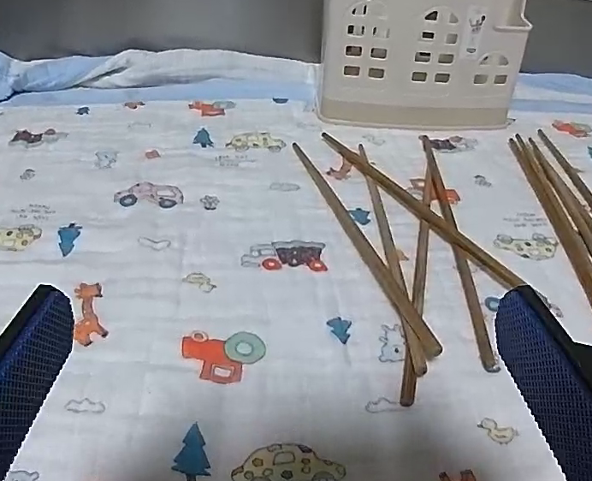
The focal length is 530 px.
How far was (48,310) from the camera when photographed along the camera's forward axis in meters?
0.100

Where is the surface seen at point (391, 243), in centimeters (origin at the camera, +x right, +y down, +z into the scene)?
(6.5, 0.3, 35.9)

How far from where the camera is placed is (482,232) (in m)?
0.372

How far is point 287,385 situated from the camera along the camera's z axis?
0.273 metres

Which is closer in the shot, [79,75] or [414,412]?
[414,412]

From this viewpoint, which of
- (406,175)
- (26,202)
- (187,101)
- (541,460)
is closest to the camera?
(541,460)

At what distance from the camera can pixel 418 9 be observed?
40.3cm

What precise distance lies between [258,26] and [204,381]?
15.20 inches

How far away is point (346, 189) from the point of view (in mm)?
406

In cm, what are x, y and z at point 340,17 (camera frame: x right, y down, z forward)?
(3.8, -18.6, 41.4)

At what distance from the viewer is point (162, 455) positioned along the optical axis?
0.236 m

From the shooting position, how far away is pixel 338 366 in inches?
11.18

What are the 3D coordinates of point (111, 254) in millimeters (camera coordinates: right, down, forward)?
(-121, 12, 335)

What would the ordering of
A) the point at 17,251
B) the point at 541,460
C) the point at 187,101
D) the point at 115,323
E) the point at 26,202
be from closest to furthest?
the point at 541,460, the point at 115,323, the point at 17,251, the point at 26,202, the point at 187,101

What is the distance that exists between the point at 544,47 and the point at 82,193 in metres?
0.536

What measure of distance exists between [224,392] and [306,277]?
97mm

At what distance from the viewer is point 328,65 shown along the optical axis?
1.475ft

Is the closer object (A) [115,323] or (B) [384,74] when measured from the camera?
(A) [115,323]

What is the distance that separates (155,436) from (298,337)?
9.9 cm

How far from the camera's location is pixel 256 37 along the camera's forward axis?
525 millimetres

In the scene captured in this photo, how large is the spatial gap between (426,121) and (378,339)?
0.838 feet

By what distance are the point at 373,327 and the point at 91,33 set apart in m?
0.427

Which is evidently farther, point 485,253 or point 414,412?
point 485,253
